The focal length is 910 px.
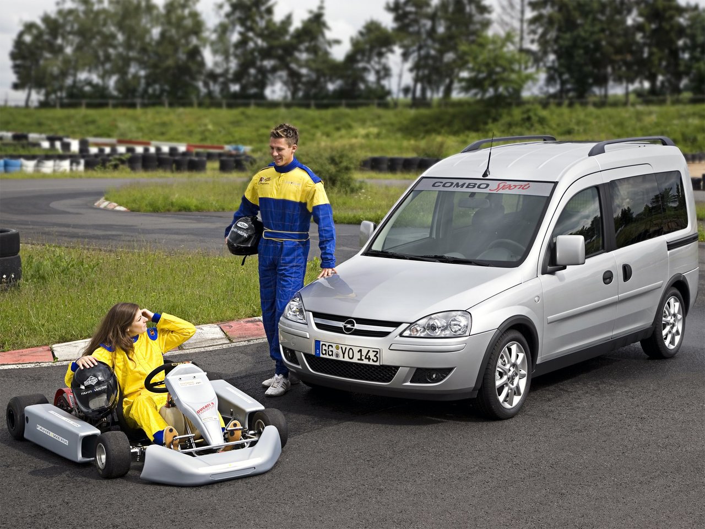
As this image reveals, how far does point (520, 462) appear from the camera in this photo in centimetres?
584

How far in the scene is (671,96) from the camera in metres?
69.6

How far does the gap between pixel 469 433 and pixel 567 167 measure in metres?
2.55

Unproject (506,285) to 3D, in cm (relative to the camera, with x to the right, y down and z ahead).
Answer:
(115, 16, 675)

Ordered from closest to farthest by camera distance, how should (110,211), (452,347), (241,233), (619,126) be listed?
(452,347) < (241,233) < (110,211) < (619,126)

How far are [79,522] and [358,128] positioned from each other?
207ft

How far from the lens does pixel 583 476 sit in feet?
18.4

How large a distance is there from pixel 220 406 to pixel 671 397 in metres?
3.72

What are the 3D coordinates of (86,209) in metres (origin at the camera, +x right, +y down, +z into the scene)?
(-6.60, -1.36, 22.47)

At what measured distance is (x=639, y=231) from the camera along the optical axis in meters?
8.27

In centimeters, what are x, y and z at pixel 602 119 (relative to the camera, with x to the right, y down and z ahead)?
(1626, -939, 5888)

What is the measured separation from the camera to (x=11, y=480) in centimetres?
554

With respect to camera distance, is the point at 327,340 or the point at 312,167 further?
the point at 312,167

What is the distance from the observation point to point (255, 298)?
10.8 meters

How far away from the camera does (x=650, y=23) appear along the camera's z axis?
261 feet

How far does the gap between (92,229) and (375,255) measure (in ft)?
39.4

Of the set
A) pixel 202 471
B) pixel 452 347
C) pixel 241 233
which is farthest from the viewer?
pixel 241 233

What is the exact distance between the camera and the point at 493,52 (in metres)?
62.8

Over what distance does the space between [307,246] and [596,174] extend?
2.60 metres

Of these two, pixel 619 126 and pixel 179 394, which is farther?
pixel 619 126

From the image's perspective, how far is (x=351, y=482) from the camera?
5.49m

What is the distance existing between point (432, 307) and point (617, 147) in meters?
3.25

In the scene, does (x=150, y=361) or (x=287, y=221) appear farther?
(x=287, y=221)
